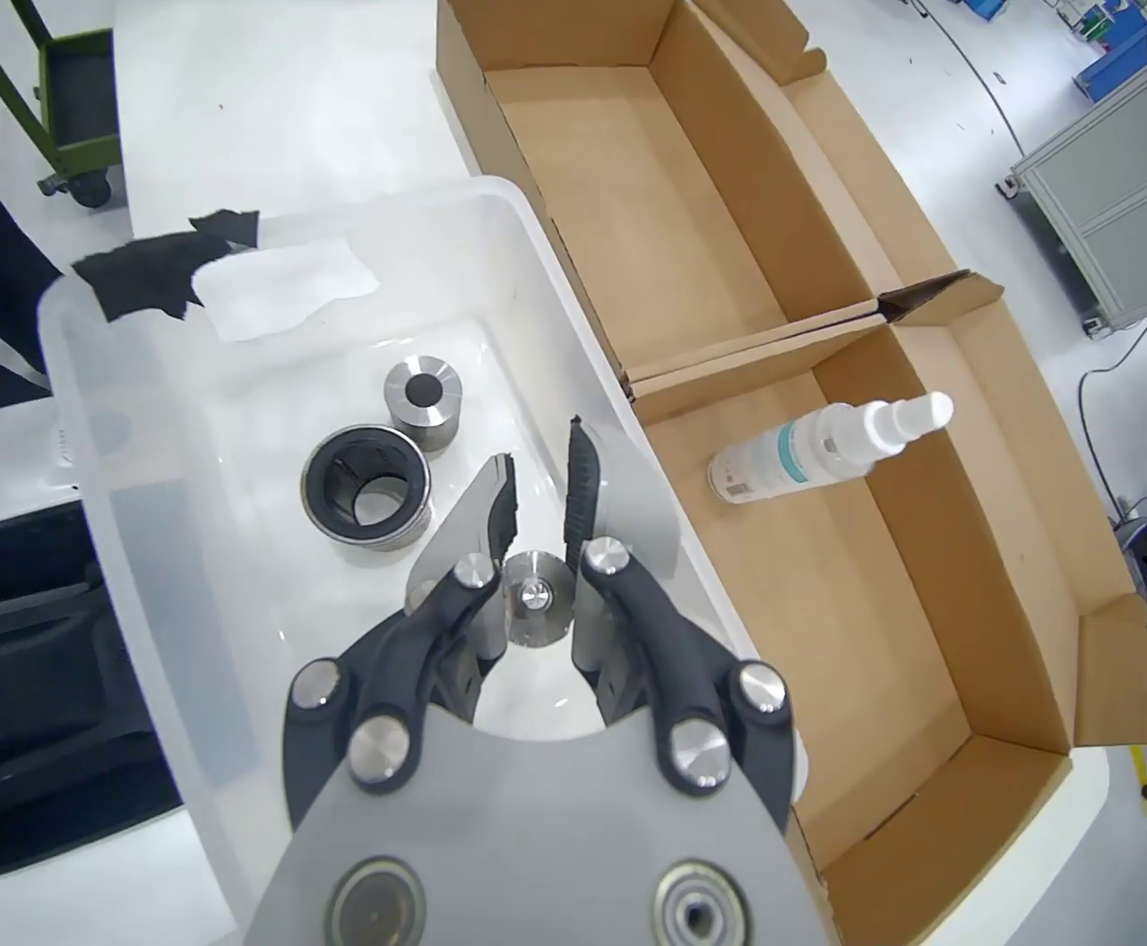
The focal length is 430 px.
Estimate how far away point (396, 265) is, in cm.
22.2
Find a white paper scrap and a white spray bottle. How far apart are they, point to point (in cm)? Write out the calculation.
White paper scrap: pixel (281, 286), depth ~ 20.0 cm
White spray bottle: pixel (826, 446), depth ~ 20.1 cm
Gap in the image plane ~ 27.0 cm
Depth gap = 20.1 - 20.0 = 0.1 cm
Distance = sqrt(gap in the image plane**2 + depth gap**2) = sqrt(27.0**2 + 0.1**2) = 27.0 cm
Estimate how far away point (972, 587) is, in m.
0.270
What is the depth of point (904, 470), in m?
0.293
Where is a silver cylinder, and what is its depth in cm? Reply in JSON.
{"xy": [424, 399], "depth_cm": 21.6}
